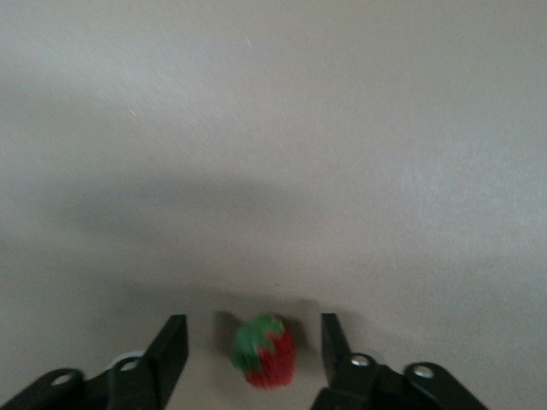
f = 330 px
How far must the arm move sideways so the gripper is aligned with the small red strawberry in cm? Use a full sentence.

To be in line with the small red strawberry, the fingertips should slide 0.5 centimeters to the right.

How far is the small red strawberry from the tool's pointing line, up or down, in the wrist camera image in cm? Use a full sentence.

To line the gripper up with the small red strawberry in its own frame, it must move 0.4 centimeters down.

